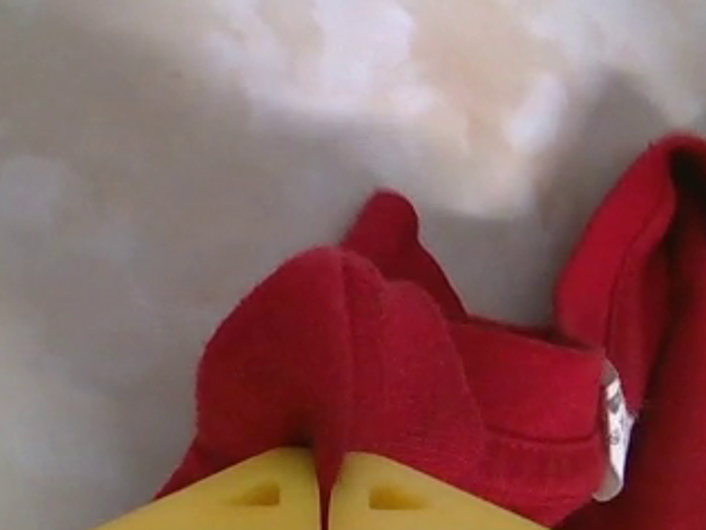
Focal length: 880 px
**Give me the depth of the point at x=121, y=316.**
169 mm.

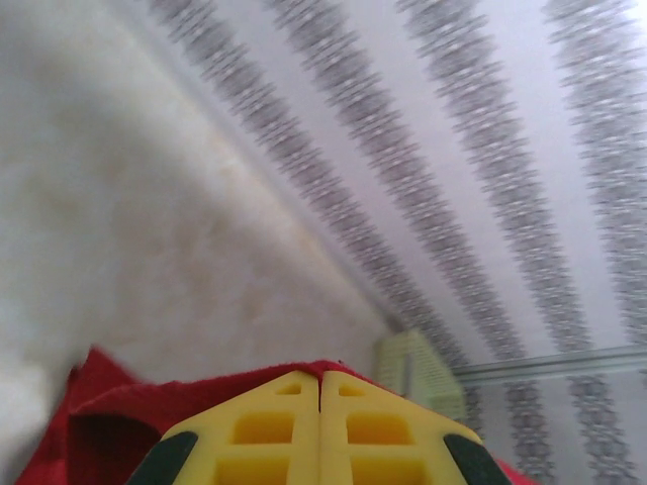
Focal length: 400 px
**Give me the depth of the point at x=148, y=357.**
405 mm.

